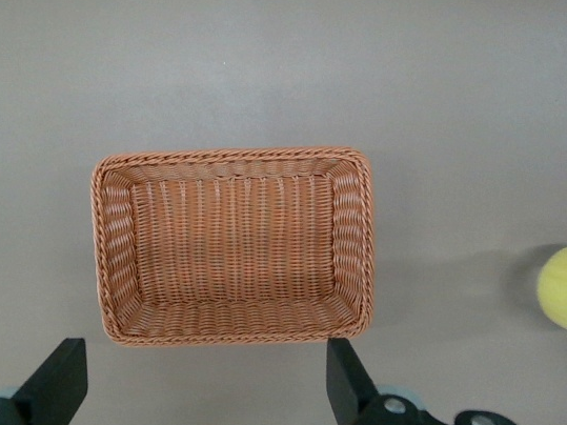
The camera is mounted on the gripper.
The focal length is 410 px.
fingertips to the brown basket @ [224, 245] (centimeters) = 39.5
